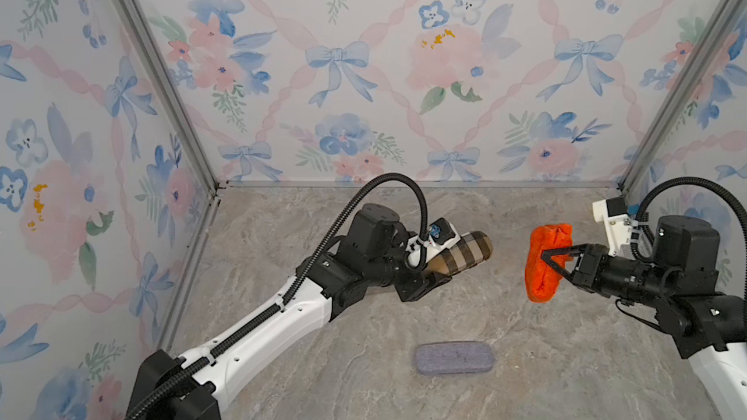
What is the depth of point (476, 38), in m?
0.951
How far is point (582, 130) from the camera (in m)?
1.138
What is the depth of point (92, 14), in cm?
78.9
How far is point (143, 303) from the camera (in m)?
0.945
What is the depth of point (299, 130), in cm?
113.5
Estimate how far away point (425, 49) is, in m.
0.973
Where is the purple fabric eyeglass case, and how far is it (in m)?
(429, 357), 0.885 m
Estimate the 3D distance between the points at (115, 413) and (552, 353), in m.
0.895
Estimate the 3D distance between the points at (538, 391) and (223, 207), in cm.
91.3
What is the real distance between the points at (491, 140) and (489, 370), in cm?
59.5
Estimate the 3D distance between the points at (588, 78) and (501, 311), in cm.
58.1
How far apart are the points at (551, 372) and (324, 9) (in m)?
0.885
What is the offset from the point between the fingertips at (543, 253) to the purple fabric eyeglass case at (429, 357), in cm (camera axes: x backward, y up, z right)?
-18.3, -22.3, -16.8
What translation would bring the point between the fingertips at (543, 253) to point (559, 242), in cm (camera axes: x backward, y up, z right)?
2.0, 1.8, 1.9
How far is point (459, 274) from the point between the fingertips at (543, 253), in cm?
14.7
